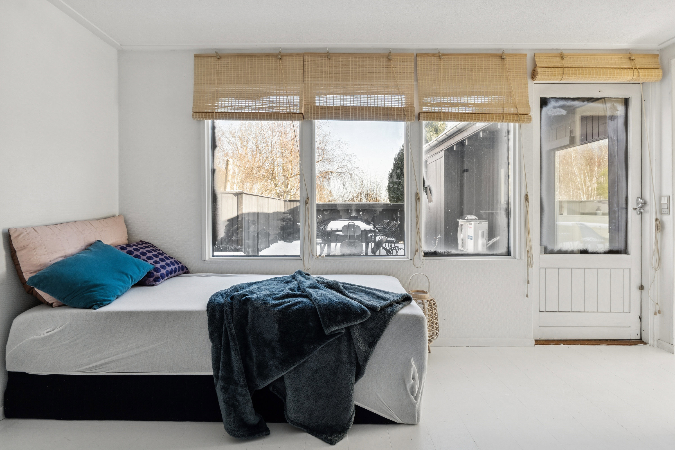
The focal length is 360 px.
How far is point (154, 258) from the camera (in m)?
2.355
